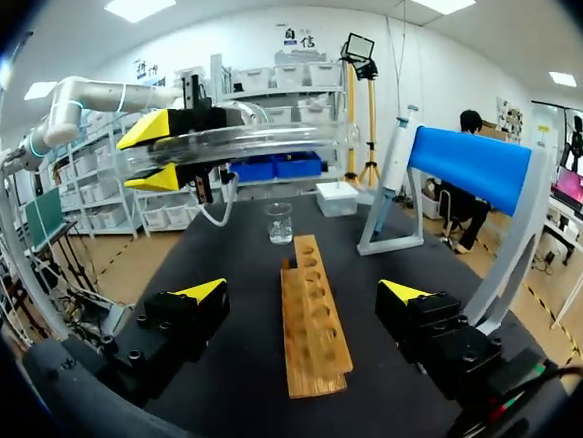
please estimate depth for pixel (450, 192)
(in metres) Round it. I'd say 1.3 m.
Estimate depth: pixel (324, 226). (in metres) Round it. 0.6 m.
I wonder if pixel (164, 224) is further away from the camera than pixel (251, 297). Yes.
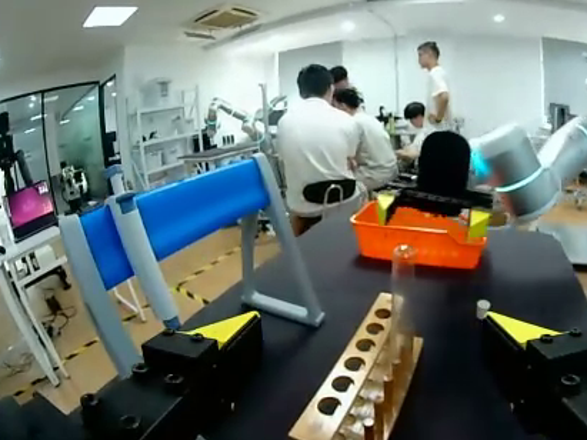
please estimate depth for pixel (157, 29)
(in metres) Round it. I'd say 3.4 m.
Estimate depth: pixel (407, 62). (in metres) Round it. 4.6 m.
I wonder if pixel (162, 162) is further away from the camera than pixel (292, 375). Yes.
